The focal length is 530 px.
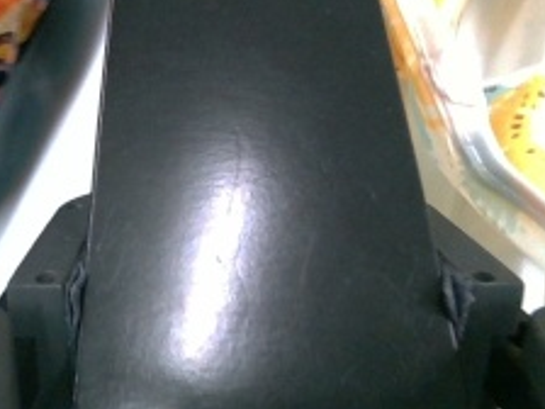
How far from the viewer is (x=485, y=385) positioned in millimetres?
78

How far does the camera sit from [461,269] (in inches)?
3.12

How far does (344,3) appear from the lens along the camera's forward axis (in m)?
0.10

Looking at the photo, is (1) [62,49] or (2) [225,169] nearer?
(2) [225,169]

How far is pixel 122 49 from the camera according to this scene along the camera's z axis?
0.09 metres

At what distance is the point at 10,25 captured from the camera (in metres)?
0.11

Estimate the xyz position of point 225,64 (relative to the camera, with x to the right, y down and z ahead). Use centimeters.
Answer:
(-0.8, -2.4, 9.1)

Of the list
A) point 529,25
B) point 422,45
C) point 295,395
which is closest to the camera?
point 295,395

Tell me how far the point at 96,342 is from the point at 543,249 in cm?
8.8

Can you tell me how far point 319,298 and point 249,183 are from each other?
2.0cm

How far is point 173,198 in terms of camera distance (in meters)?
0.08

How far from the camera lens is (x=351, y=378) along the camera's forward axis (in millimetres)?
69

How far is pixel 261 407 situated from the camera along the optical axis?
0.212 feet

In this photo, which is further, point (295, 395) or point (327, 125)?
point (327, 125)

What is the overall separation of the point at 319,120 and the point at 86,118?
0.09m

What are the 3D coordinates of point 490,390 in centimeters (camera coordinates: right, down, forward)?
(2.9, 2.5, 7.7)

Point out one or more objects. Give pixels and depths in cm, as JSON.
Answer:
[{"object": "black box", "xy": [259, 208], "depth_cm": 7.9}]

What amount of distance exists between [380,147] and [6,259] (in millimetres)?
96
